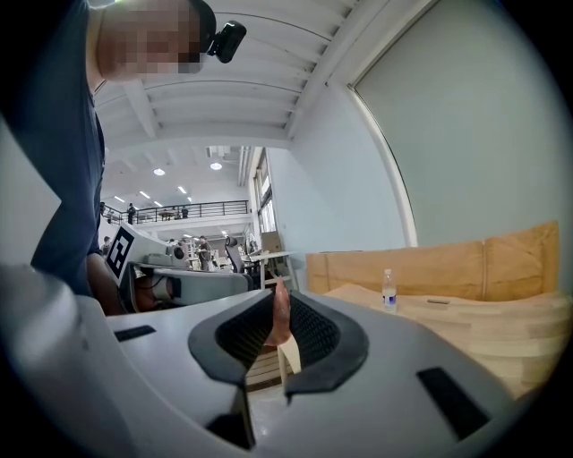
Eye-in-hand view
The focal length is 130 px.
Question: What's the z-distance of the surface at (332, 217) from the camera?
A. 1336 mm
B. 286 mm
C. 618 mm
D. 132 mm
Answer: A

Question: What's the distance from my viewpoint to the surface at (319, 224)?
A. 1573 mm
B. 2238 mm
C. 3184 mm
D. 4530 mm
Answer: A

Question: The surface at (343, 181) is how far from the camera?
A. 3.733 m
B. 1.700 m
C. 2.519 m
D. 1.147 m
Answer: D

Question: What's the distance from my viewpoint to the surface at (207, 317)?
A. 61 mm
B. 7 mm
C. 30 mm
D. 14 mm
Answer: A

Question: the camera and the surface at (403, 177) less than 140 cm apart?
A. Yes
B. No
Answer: A

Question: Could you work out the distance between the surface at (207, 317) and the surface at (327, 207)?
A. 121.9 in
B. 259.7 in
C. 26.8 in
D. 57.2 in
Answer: D

